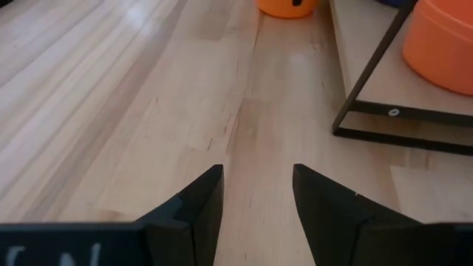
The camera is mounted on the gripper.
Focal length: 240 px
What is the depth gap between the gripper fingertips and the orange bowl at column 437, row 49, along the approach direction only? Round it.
4 inches

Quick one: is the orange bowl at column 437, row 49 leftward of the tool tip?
Nope

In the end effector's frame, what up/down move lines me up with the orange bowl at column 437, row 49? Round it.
2 inches up

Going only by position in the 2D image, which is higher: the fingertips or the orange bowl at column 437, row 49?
The orange bowl at column 437, row 49

